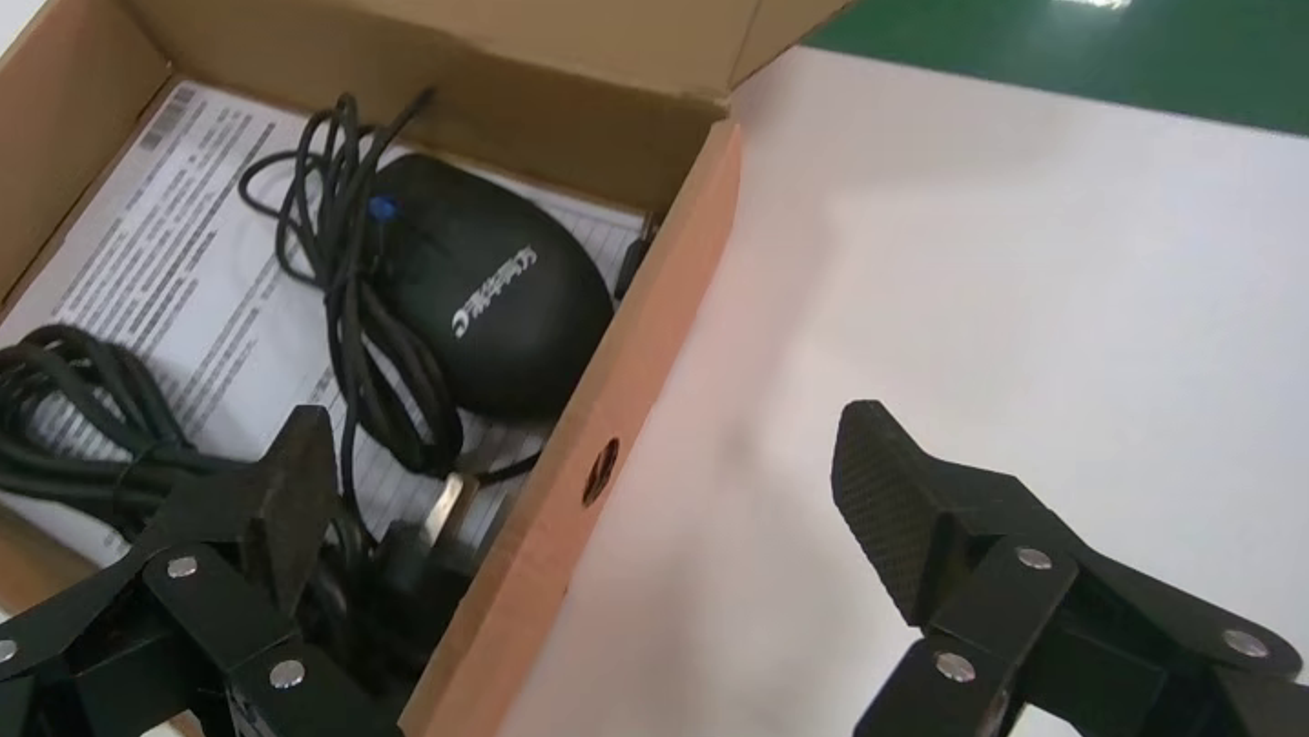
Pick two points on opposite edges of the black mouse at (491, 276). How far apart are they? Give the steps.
True size ≈ 4.9 cm
Endpoints: (415, 331), (561, 226)
Size in the image = √((561 − 415)² + (331 − 226)²) = 180 px
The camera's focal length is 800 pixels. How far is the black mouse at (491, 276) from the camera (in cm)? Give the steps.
Distance from the camera = focal length × true size / size in the image = 800 × 4.9 / 180 = 21.8 cm
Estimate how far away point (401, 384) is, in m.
0.224
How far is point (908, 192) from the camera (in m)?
0.231
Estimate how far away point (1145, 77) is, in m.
0.237
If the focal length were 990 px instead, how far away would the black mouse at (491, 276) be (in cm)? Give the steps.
Distance from the camera = focal length × true size / size in the image = 990 × 4.9 / 180 = 26.9 cm
